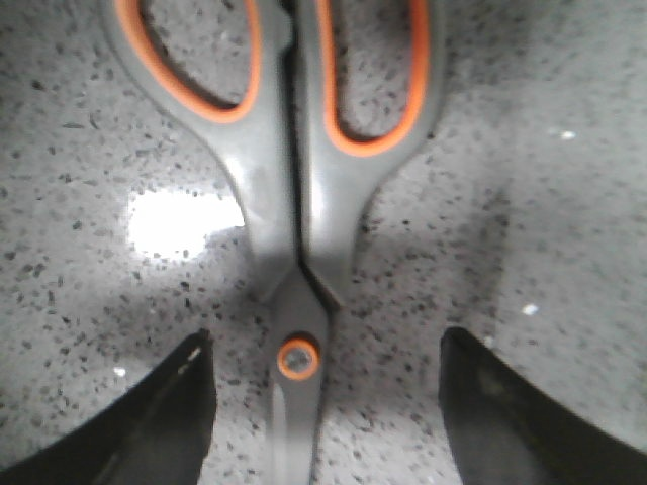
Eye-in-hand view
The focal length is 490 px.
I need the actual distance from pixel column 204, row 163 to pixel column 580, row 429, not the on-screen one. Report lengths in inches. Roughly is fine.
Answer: Somewhere around 4 inches.
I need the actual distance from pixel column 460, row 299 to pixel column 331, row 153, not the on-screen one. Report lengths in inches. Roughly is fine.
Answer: Somewhere around 2 inches.
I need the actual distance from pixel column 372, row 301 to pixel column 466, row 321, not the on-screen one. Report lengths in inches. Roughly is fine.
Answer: Somewhere around 1 inch.
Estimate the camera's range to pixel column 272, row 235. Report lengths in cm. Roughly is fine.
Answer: I'd say 12 centimetres.
